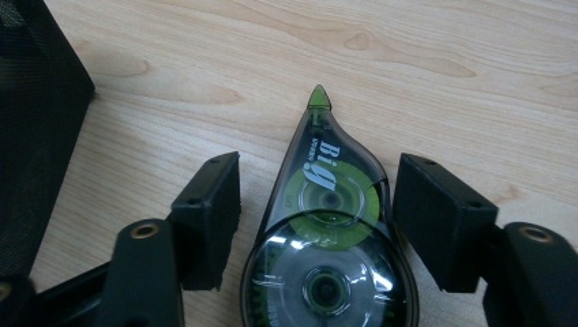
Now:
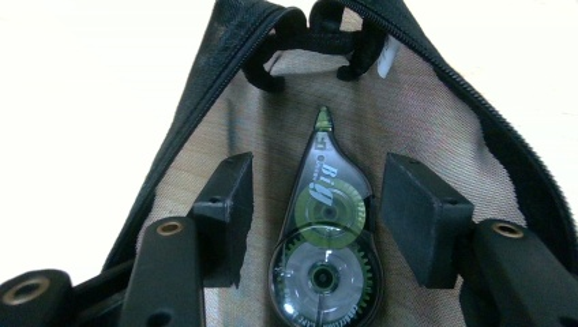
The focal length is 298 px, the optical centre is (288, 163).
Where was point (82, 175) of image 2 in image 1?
out of view
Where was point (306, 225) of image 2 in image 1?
moved
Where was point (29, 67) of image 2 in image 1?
out of view
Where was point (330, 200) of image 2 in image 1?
moved
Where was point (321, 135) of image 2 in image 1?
moved
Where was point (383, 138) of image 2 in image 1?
[97, 165]
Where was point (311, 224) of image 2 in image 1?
moved
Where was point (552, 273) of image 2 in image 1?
on the gripper
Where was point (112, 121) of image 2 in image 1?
out of view
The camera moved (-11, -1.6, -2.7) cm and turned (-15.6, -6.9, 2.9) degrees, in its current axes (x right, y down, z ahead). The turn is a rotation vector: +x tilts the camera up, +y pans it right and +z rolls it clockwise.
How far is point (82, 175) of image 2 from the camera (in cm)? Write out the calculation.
Match in image 1: out of view, so can't triangulate
Depth ≈ 16.8 cm
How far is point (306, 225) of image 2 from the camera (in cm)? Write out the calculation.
Match in image 1: it moved, so can't triangulate
Depth ≈ 10.9 cm
